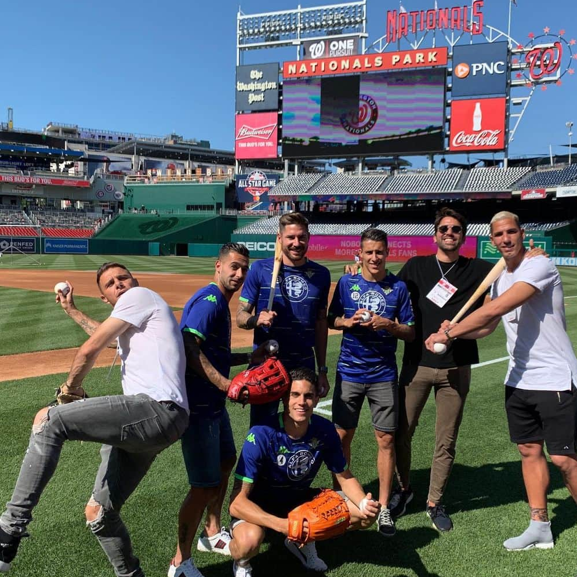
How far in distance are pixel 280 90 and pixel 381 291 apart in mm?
51338

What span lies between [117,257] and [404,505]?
46.8 m

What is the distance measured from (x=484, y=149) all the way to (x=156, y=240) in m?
30.6

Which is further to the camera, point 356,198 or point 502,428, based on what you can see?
point 356,198

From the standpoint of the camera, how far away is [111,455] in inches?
119

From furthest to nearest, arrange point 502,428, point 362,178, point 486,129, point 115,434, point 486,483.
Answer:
1. point 362,178
2. point 486,129
3. point 502,428
4. point 486,483
5. point 115,434

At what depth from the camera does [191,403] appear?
331 centimetres

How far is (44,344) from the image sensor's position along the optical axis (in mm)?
10586

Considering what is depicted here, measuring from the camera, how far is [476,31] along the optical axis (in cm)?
4599

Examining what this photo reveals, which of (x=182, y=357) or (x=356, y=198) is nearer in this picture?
(x=182, y=357)

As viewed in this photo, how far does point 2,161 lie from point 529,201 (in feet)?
220

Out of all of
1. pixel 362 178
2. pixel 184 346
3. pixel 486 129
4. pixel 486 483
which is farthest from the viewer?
pixel 362 178

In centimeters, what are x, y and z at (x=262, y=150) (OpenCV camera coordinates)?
(-248, -1314, 5301)

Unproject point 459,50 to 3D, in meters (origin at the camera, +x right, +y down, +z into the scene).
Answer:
(14.03, -19.54, 45.55)

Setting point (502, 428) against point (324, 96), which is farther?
point (324, 96)

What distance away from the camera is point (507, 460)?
5.37m

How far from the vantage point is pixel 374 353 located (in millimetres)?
4135

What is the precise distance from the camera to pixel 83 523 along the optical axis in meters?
3.99

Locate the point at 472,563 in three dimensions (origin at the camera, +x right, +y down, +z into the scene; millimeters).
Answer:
(1183, 1769, 3547)

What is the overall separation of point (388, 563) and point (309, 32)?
188 ft

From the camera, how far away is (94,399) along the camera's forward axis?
2.78m

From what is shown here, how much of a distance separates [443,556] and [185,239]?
5296cm

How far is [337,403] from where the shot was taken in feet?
13.9
